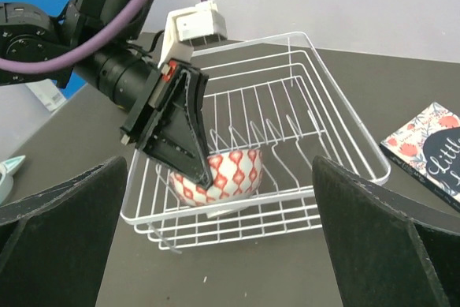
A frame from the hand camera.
If the end effector travels 0.2 m straight along where it's pointed, does it stop short of the patterned bowl at (236, 170)? Reply YES or NO. NO
Does the patterned bowl at (236, 170) appear on the left or right relative to the tool tip? To line up with the patterned bowl at (236, 170), the gripper must shift right.
